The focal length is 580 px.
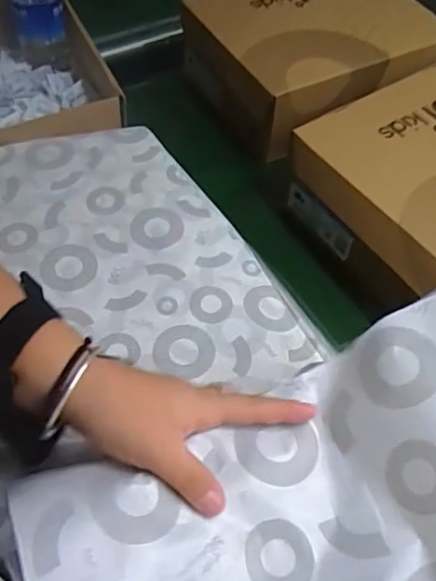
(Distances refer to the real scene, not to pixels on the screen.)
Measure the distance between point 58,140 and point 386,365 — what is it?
1.258 ft

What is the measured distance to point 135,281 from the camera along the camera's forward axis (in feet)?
1.575

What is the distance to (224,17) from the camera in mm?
692

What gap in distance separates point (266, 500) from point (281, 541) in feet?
0.069

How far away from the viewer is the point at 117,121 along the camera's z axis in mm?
576

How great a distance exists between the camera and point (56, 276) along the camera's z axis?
47.4cm

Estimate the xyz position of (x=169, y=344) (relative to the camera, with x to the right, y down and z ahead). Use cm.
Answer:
(-3.9, 4.2, 45.4)

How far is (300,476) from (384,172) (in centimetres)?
36.0

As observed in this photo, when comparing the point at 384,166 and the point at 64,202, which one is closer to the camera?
the point at 64,202

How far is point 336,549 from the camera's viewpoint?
0.308 m

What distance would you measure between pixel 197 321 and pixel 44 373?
17.3 cm

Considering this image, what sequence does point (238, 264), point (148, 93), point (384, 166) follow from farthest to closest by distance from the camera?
point (148, 93) → point (384, 166) → point (238, 264)

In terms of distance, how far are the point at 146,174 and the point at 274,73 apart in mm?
222

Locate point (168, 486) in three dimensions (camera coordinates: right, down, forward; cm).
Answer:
(-2.6, 10.2, 30.8)

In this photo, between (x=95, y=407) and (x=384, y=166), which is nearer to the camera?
(x=95, y=407)

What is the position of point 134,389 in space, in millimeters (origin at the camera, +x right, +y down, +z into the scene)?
(-46, 55, 321)

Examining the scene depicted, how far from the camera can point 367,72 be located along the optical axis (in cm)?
67.7

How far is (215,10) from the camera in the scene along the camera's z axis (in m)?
0.693

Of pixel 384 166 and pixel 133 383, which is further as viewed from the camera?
pixel 384 166

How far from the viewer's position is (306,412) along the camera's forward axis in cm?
34.5

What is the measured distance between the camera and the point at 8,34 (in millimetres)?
658

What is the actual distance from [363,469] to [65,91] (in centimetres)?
51.2

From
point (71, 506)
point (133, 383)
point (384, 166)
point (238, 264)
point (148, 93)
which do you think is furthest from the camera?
point (148, 93)
